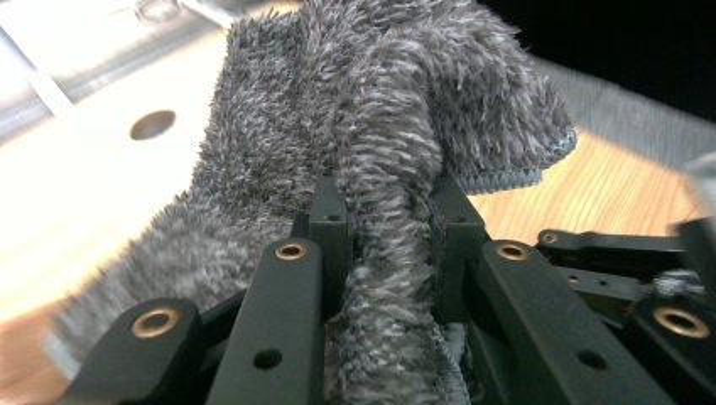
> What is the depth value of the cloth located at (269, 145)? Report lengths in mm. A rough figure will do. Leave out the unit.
132
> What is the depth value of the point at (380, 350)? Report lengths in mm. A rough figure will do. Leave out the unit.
78
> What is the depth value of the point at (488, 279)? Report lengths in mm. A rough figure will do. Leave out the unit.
72
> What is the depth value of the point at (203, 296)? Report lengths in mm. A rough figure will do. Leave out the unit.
104
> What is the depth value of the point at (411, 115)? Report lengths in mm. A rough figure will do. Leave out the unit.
93
